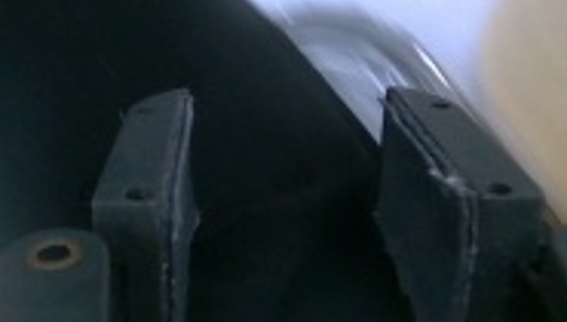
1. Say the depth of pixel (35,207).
118 mm
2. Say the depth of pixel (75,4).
146 mm
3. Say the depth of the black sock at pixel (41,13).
144 mm
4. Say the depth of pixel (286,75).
136 mm
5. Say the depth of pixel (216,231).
110 mm
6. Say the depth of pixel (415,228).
90 mm
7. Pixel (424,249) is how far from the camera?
87 mm
